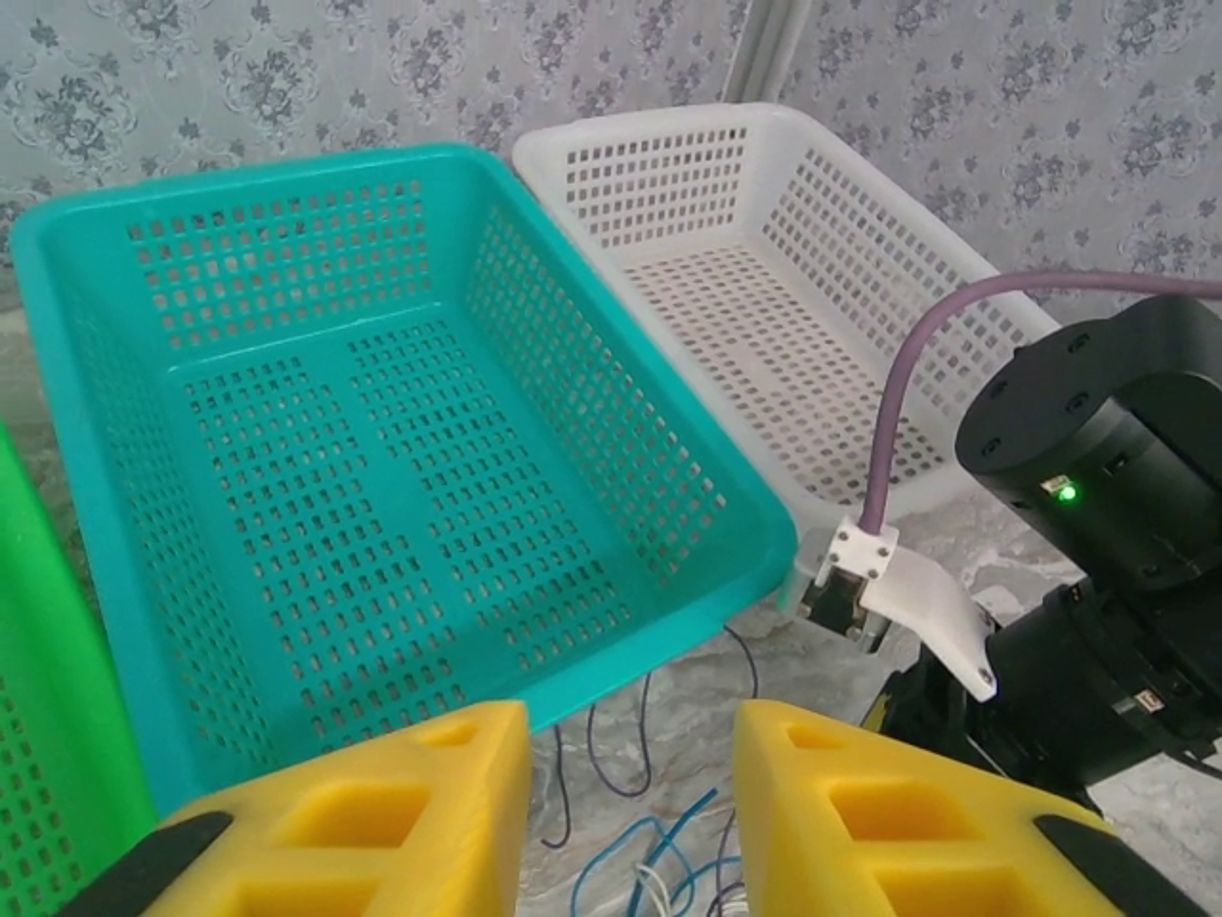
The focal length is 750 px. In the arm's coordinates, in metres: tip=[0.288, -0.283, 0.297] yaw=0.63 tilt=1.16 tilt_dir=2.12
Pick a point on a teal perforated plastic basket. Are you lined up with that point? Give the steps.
Teal perforated plastic basket: at (629, 440)
Where the gripper would land if lowered vertically: below the picture
Gap right in the picture ≈ 0.039 m
Gap up in the picture ≈ 0.240 m
Picture right, in the arm's axes = (cos(yaw), sin(yaw)) = (cos(0.63), sin(0.63)) = (0.808, 0.589)
Picture up, in the arm's axes = (-sin(yaw), cos(yaw)) = (-0.589, 0.808)
Move = gap right × picture right + gap up × picture up = 0.039 × (0.808, 0.589) + 0.240 × (-0.589, 0.808) = (-0.110, 0.217) m
New position = tip + move = (0.288, -0.283) + (-0.110, 0.217) = (0.178, -0.066) m
Distance to move = √((-0.110)² + 0.217²) = 0.243 m
Lined up (within 0.02 m)? 0.243 ≥ 0.02, so no
